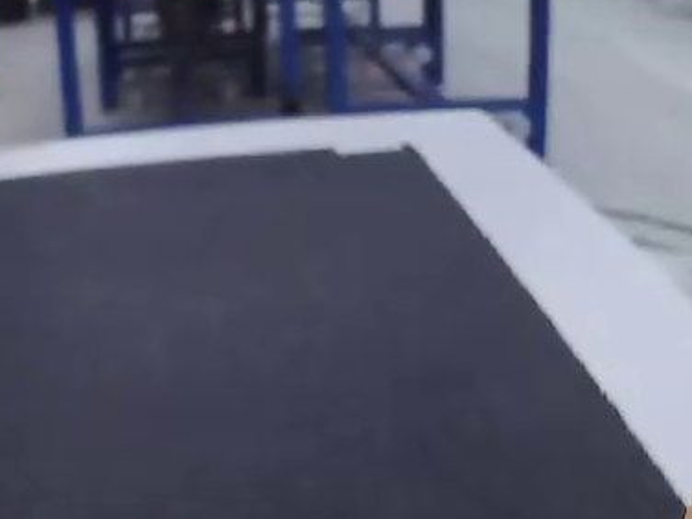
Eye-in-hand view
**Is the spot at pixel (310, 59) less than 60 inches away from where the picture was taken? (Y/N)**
N

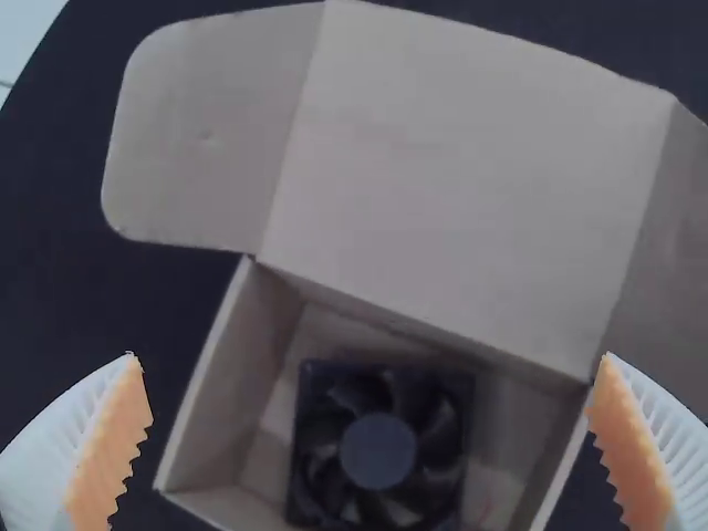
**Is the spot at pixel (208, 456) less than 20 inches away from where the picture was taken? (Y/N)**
Y

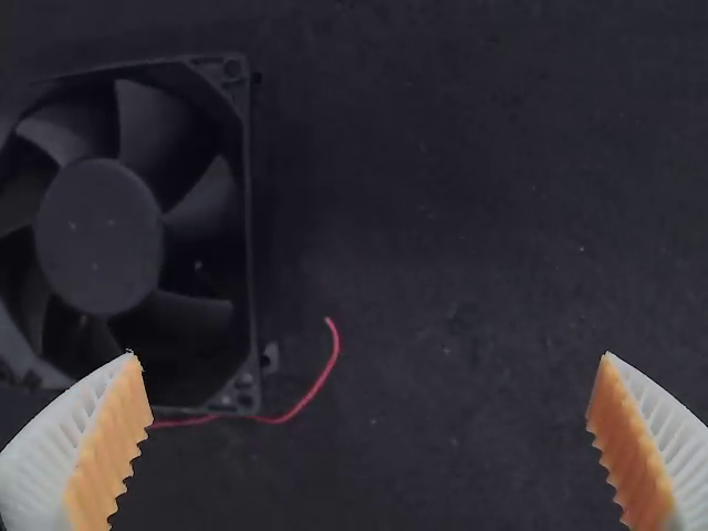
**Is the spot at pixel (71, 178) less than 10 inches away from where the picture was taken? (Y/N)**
Y

